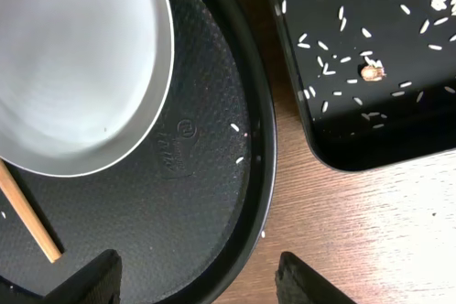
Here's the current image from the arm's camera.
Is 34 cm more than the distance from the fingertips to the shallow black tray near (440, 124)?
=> Yes.
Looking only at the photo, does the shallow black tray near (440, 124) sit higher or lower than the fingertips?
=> Higher.
